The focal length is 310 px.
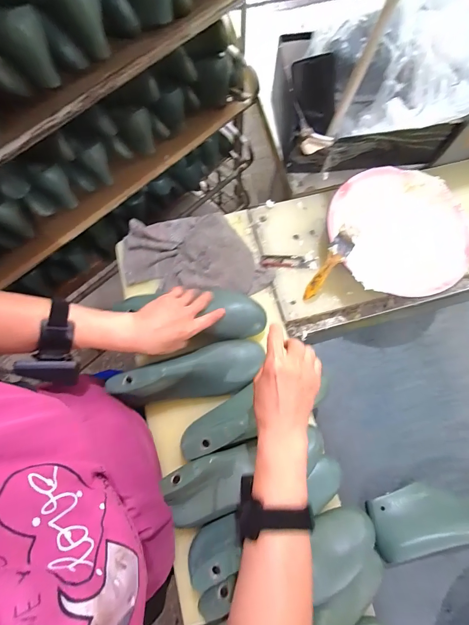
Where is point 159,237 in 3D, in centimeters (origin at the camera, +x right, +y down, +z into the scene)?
(-14.6, -14.5, 60.2)

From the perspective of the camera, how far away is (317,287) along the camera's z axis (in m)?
0.549

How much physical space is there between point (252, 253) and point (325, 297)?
158 mm

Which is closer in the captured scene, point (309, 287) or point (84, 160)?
point (309, 287)

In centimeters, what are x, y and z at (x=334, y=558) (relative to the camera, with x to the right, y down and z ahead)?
(13.7, 33.6, 42.7)

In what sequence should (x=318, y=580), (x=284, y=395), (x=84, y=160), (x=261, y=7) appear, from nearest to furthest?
(x=284, y=395), (x=318, y=580), (x=84, y=160), (x=261, y=7)

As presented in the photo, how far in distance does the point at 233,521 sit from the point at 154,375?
9.14 inches

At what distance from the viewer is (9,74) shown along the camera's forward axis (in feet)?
1.450

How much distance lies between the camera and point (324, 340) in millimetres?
624

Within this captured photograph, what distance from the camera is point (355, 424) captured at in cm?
57.9

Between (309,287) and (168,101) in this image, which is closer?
(309,287)

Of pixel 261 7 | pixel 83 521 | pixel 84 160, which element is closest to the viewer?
pixel 83 521

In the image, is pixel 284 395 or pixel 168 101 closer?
pixel 284 395

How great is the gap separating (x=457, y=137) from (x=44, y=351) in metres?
0.767

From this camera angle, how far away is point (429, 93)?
54.7cm

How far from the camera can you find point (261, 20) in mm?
792

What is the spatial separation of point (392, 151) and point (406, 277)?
0.863 ft

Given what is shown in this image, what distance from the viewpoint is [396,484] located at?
0.544 meters

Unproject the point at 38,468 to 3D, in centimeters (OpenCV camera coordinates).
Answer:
(-13.5, 10.7, 21.4)

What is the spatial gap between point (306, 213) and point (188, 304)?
319mm

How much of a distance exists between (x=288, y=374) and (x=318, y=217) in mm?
385

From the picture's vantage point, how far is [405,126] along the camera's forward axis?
54.2cm

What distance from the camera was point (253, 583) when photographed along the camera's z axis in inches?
10.81
